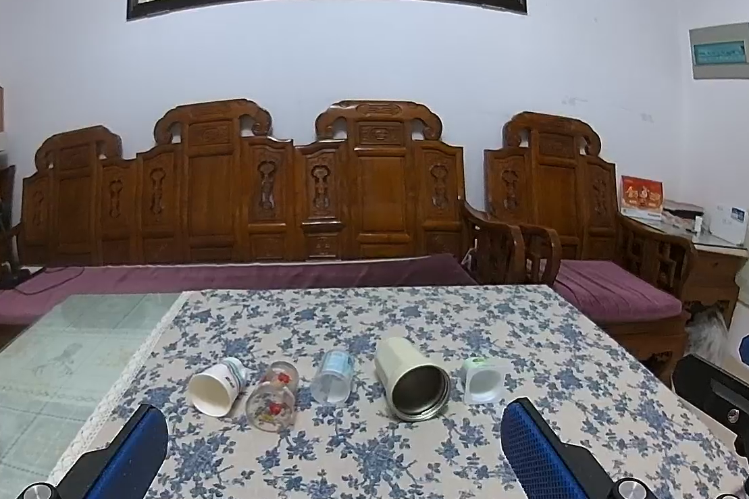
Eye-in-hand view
Prompt: As the camera sees it, how much left or right, up or down, and forward or back does the small white cup at (484,380) need to travel to get to the white paper cup at (215,387)?
(a) 40.0 centimeters right; 0.2 centimeters down; 2.4 centimeters back
(b) 40.0 centimeters left; 0.2 centimeters down; 2.4 centimeters back
Response: b

Prompt: Do you think the white paper cup at (215,387) is too wide for the gripper fingers if they open to 16 centimeters?
(a) No
(b) Yes
Response: a

Prompt: In camera-relative terms, what left/right, up/down and forward/back movement carries the small white cup at (484,380) to the position of the cream steel-lined tumbler at (411,378)?
(a) 12.1 centimeters left; 1.4 centimeters up; 2.9 centimeters back
(b) 12.1 centimeters right; 1.4 centimeters up; 2.9 centimeters back
Response: a

